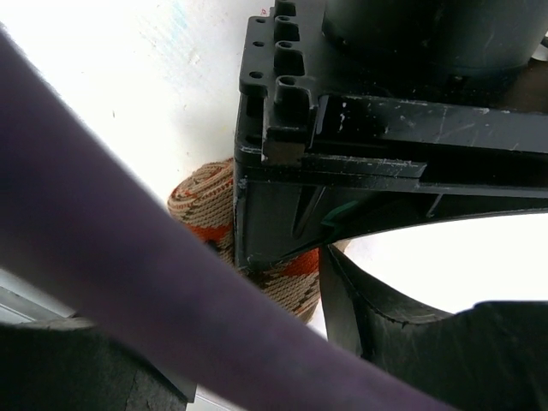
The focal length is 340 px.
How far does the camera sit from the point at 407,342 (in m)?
0.05

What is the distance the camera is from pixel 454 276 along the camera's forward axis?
0.24 m

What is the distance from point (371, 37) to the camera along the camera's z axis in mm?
74

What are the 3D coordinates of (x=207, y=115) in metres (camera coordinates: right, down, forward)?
(-0.035, -0.043, 0.161)

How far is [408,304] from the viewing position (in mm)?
77

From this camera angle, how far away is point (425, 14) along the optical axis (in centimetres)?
6.7

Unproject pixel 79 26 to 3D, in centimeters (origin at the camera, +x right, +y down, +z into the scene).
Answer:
(-8.3, -7.3, 13.7)

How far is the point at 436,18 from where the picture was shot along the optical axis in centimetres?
6.7

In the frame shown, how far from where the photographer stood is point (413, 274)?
0.23 meters

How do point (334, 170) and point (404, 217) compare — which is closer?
point (334, 170)

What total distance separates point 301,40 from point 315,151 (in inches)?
1.10

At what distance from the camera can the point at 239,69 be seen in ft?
0.52

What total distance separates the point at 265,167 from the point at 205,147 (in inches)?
3.68

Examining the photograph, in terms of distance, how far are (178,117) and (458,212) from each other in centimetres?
12.5

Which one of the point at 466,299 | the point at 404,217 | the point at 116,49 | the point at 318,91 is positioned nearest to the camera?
the point at 318,91

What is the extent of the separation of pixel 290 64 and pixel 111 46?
104mm

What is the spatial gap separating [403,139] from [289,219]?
0.05 meters

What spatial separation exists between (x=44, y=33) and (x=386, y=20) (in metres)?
0.14

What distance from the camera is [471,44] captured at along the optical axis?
2.73 inches

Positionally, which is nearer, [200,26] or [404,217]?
[404,217]

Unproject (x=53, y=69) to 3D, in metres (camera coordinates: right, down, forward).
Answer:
(-0.096, -0.056, 0.140)

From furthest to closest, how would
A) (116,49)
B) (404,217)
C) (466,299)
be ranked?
(466,299) → (116,49) → (404,217)

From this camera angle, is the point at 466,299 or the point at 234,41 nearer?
the point at 234,41
